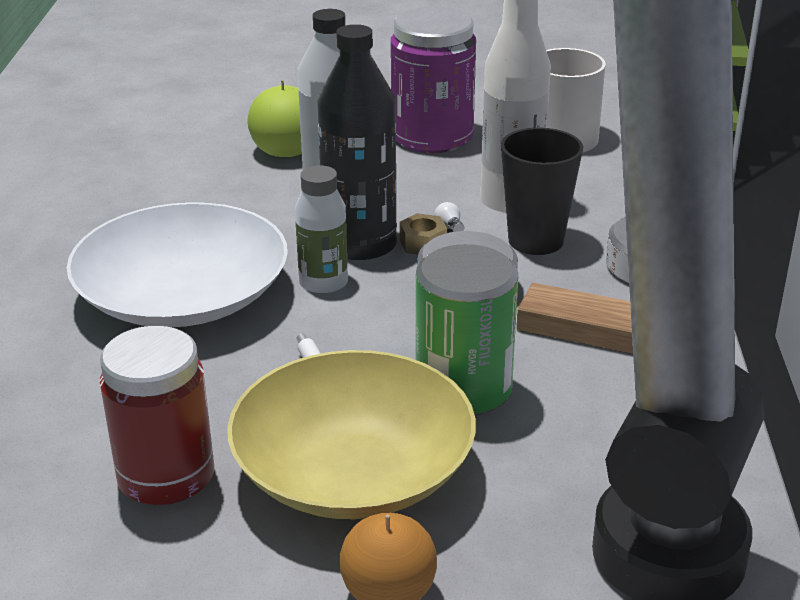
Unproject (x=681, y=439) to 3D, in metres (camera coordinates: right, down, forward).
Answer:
(0.159, 0.079, 0.704)

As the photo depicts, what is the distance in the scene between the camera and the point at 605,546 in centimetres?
77.7

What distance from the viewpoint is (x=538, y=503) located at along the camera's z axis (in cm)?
85.1

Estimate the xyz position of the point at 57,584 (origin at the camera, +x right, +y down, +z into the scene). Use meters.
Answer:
(-0.218, 0.181, 0.791)

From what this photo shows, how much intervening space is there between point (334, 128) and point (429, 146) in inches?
9.69

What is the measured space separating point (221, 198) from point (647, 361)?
0.61 meters

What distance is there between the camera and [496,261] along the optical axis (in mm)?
904

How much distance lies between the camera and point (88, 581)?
2.602 ft

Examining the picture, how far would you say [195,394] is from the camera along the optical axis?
0.82 metres

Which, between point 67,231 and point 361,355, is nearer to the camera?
point 361,355

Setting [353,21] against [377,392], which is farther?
[353,21]

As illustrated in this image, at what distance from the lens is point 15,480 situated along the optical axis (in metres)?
0.87

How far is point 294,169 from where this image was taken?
1.26m

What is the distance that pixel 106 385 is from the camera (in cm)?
81.1

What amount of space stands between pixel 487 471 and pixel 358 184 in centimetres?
31.0
